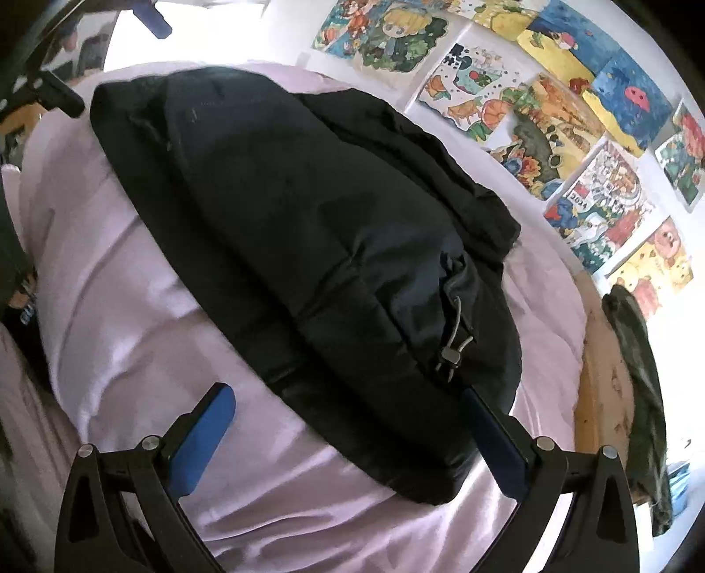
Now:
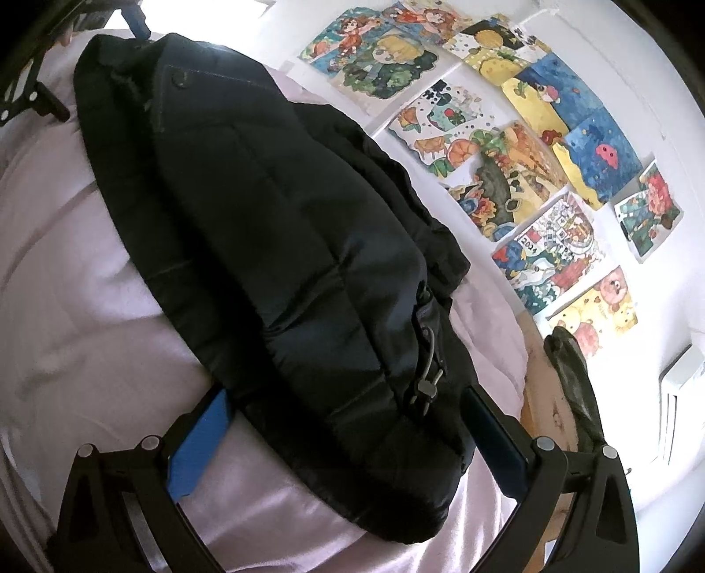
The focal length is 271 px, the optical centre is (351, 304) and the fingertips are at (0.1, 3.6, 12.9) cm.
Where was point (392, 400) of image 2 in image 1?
[415, 368]
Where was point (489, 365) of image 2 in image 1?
[545, 329]
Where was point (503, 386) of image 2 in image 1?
[559, 350]
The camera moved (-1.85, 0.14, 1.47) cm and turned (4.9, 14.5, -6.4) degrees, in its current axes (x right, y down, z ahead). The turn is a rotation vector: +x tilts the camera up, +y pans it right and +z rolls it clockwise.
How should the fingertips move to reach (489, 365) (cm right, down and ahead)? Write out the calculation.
Same point in image 1: (545, 329)
Lens distortion: too large to triangulate
Depth ≈ 31.0 cm
Right of the camera ≈ 17.9 cm
Down from the camera ≈ 7.9 cm
Offset = (right, down, depth) - fingertips = (17.9, 7.9, 31.0) - (0.1, 3.6, 12.9) = (17.8, 4.3, 18.1) cm
Would the fingertips close on that exact spot? no
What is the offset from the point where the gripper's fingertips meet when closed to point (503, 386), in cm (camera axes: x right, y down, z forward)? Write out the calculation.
Same point in image 1: (559, 350)
Lens distortion: too large to triangulate
Depth ≈ 29.6 cm
Right of the camera ≈ 19.5 cm
Down from the camera ≈ 10.5 cm
Offset = (right, down, depth) - fingertips = (19.5, 10.5, 29.6) - (0.1, 3.6, 12.9) = (19.4, 6.9, 16.7) cm
Would the fingertips close on that exact spot? no
